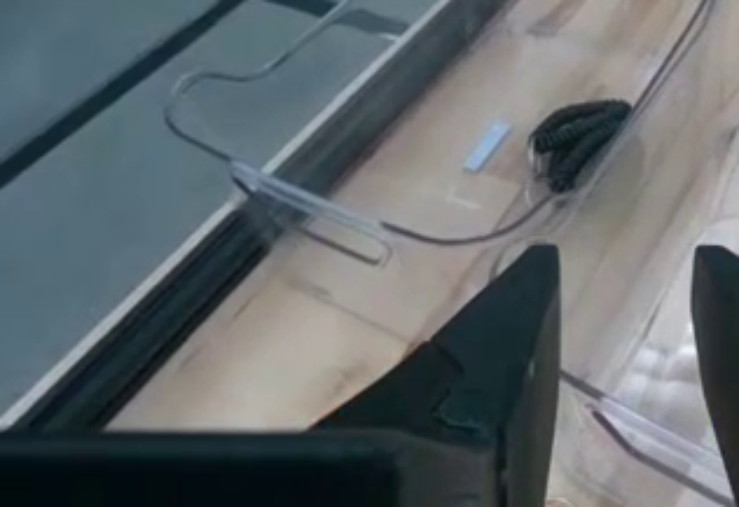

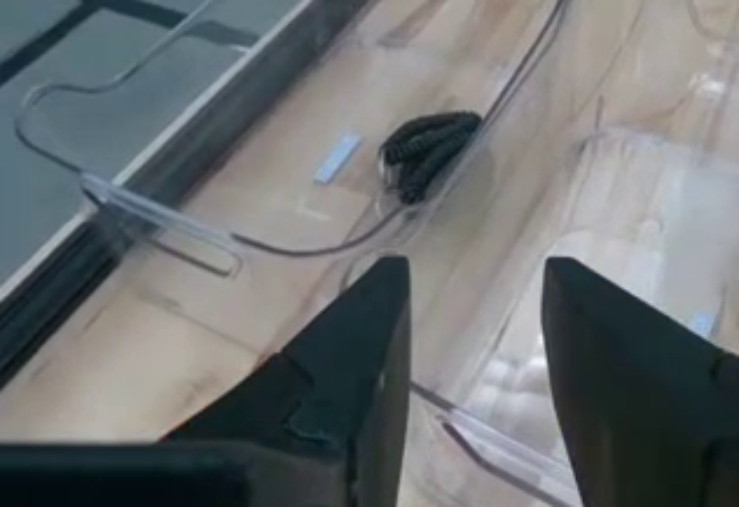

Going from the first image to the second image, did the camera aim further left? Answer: no
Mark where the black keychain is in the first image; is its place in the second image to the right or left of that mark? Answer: left
